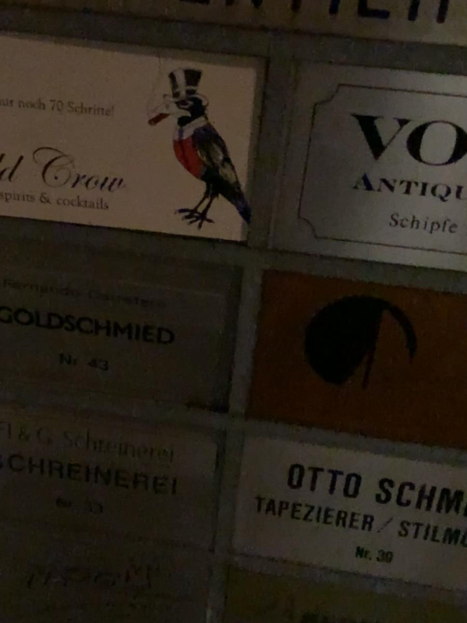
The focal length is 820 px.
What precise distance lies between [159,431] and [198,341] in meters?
0.13

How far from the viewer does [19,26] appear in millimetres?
729

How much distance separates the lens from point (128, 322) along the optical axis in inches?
34.6

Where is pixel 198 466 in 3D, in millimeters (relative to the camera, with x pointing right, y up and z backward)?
(-41, -179, -952)

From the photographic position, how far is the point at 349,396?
2.87ft

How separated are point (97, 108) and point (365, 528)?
0.56m

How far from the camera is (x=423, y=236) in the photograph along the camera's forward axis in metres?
0.78

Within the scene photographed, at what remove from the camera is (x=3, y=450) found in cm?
97

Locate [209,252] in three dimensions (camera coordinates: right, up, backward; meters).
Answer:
(-0.02, 0.06, -0.82)

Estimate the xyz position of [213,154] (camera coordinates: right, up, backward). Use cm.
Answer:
(-2, 15, -77)

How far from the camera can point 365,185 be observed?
76 cm

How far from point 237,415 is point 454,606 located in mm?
363

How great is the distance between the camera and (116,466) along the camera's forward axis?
38.0 inches

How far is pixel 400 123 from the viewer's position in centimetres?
73

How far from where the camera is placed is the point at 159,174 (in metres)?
0.79
